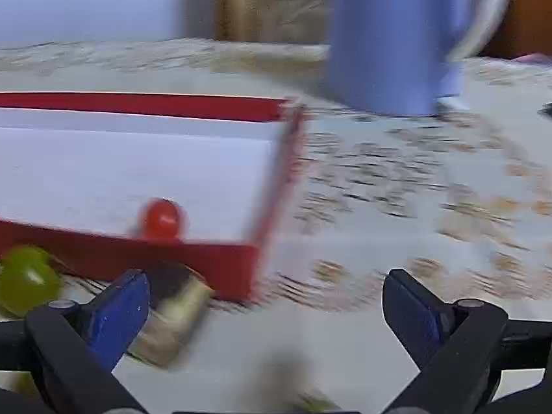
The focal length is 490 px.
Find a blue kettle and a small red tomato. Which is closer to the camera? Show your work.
Blue kettle: at (407, 15), depth ≈ 41.3 cm
Small red tomato: at (162, 220), depth ≈ 25.4 cm
Depths: 25.4 < 41.3
Closer: small red tomato
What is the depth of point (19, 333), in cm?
8.2
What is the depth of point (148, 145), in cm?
37.1
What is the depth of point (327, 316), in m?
0.216
